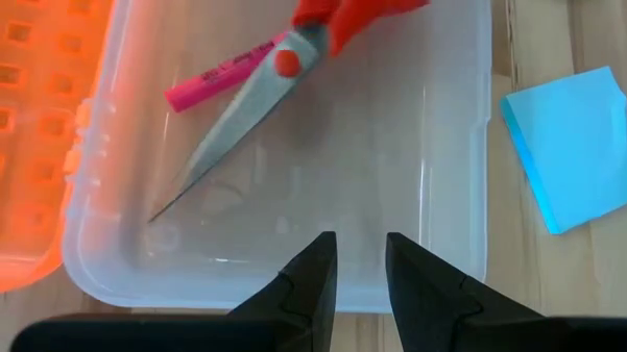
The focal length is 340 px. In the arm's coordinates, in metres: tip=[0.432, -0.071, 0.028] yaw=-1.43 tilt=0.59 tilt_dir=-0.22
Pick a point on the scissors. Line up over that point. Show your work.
Scissors: at (293, 58)
Going straight down, the gripper lands at: (339, 252)
Error right in the image ≈ -0.024 m
Error up in the image ≈ 0.075 m
Image right, in the arm's axes = (cos(yaw), sin(yaw)) = (cos(-1.43), sin(-1.43)) = (0.140, -0.990)
Image up, in the arm's axes = (-sin(yaw), cos(yaw)) = (0.990, 0.140)
Move = error right × image right + error up × image up = -0.024 × (0.140, -0.990) + 0.075 × (0.990, 0.140) = (0.071, 0.034) m
Goal = tip + move = (0.432, -0.071) + (0.071, 0.034) = (0.503, -0.037) m
Length of the move = √(0.071² + 0.034²) = 0.079 m
Lined up before the move (within 0.02 m)? 0.079 ≥ 0.02, so no
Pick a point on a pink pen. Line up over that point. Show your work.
Pink pen: at (233, 72)
Going straight down, the gripper lands at: (339, 252)
Error right in the image ≈ -0.047 m
Error up in the image ≈ 0.071 m
Image right, in the arm's axes = (cos(yaw), sin(yaw)) = (cos(-1.43), sin(-1.43)) = (0.140, -0.990)
Image up, in the arm's axes = (-sin(yaw), cos(yaw)) = (0.990, 0.140)
Move = error right × image right + error up × image up = -0.047 × (0.140, -0.990) + 0.071 × (0.990, 0.140) = (0.064, 0.056) m
Goal = tip + move = (0.432, -0.071) + (0.064, 0.056) = (0.496, -0.015) m
Length of the move = √(0.064² + 0.056²) = 0.085 m
Lined up before the move (within 0.02 m)? 0.085 ≥ 0.02, so no
